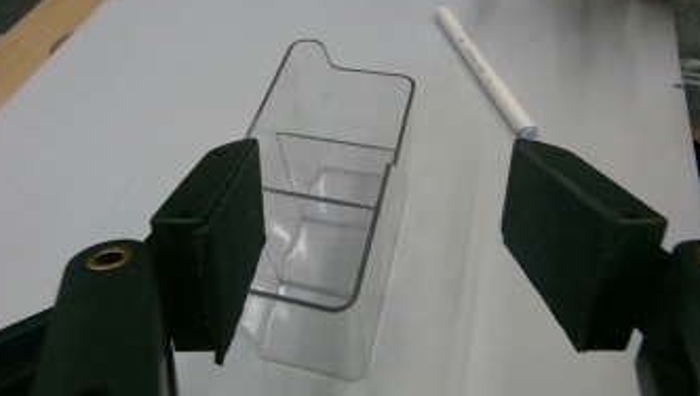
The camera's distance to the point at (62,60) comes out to 398 mm.
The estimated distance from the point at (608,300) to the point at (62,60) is 457 mm.
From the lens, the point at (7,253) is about 292 mm away.
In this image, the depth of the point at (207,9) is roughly 425 mm.
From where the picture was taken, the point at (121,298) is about 66 mm away.
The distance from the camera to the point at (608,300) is 80 mm.
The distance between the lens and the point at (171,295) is 80 mm.
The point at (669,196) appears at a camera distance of 277 mm.
